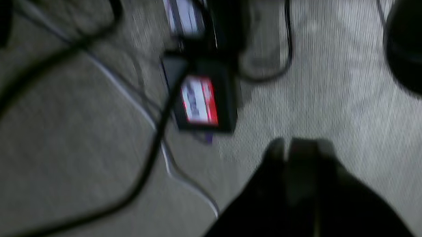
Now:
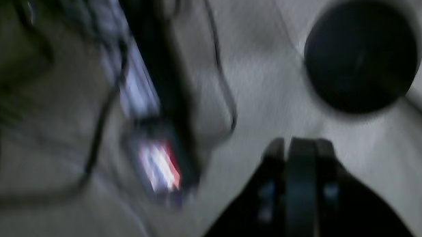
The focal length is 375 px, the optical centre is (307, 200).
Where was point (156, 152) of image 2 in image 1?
[196, 85]
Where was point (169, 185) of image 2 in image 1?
[205, 119]
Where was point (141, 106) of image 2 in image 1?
[189, 25]
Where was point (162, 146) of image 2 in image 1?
[204, 82]
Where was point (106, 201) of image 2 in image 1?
[130, 113]
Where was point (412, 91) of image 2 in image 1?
out of view
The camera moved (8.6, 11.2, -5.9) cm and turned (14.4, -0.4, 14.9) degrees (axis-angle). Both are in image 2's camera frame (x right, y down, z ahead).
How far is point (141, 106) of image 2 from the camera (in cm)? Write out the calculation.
In image 1: (189, 25)
Lens distortion: small
Corrected for the turn = (189, 25) rotated by (-14.4, 0.4, -14.9) degrees = (173, 161)
Shift in y = 161 - 106 = 55 px
Pixels from centre = 161 - 200 = -39 px
Depth = (focal length × move down - pixels from centre × move ahead) / shift = (375 × 11.2 - (-39) × (-5.9)) / 55 = (4200 - 230.1) / 55 = 3969.9 / 55 = 72.2 cm
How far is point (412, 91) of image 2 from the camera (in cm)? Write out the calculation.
In image 1: out of view, so can't triangulate
Depth ≈ 83.8 cm
